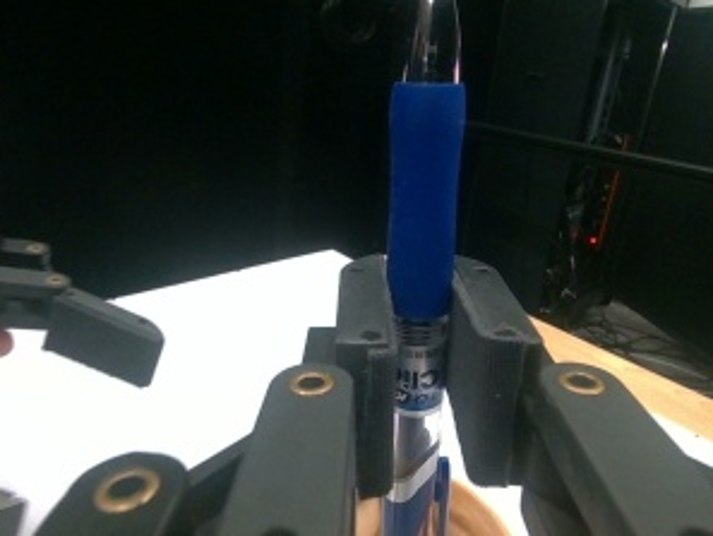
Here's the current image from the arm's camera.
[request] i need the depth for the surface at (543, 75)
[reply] approximately 1.36 m
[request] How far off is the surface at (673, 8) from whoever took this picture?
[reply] approximately 1.72 m
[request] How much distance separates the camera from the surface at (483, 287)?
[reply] approximately 0.09 m
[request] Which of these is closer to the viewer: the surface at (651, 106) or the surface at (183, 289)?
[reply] the surface at (183, 289)
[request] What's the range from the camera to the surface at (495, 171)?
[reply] approximately 1.45 m
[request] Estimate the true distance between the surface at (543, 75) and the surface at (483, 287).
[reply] approximately 1.45 m
